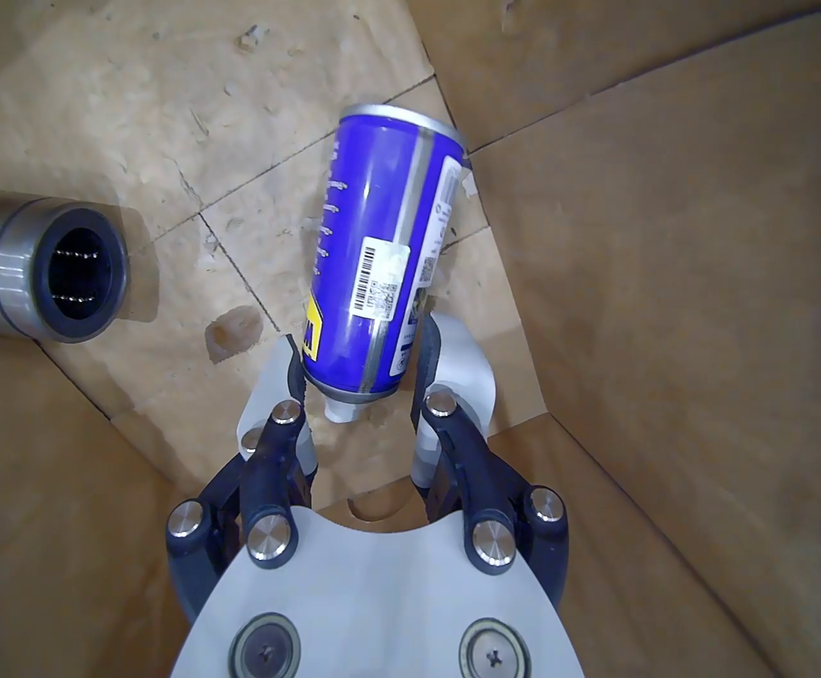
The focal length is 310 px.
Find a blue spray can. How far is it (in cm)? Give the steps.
Pixel: (378, 255)
Edges: (352, 419), (405, 109)
Apparent size = √((405 − 352)² + (419 − 109)²) = 314 px
Actual size ≈ 10.6 cm
Depth = focal length × actual size / apparent size = 310 × 10.6 / 314 = 10.5 cm
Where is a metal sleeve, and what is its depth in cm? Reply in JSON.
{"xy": [62, 273], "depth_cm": 11.6}
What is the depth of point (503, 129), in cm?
9.0
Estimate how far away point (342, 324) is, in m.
0.105
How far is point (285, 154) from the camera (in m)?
0.121
